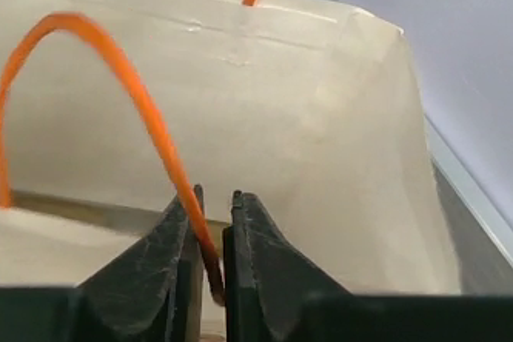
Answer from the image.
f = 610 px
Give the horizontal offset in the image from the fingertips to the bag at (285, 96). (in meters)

Just about 0.030 m right.

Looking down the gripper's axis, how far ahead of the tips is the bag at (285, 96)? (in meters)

About 0.125 m, forward only.

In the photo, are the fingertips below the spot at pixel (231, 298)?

No.

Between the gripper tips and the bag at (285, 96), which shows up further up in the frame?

In the frame, the bag at (285, 96) appears further up.

